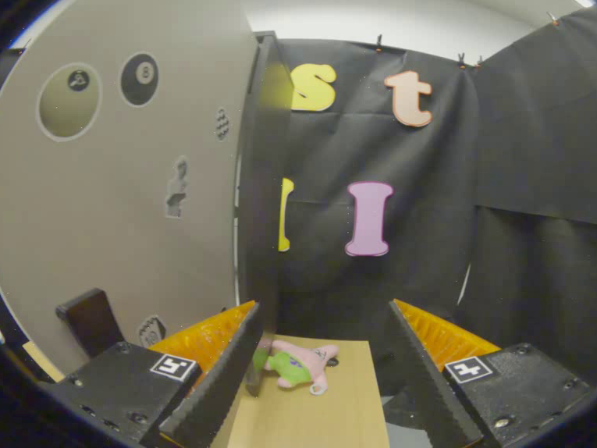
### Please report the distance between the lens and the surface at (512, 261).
0.583 metres.

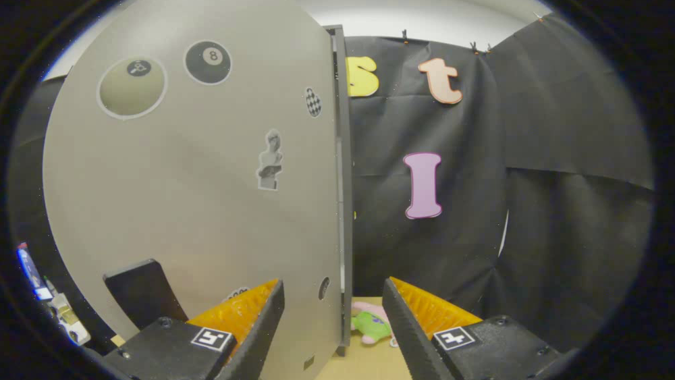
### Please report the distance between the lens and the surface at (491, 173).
0.739 metres.

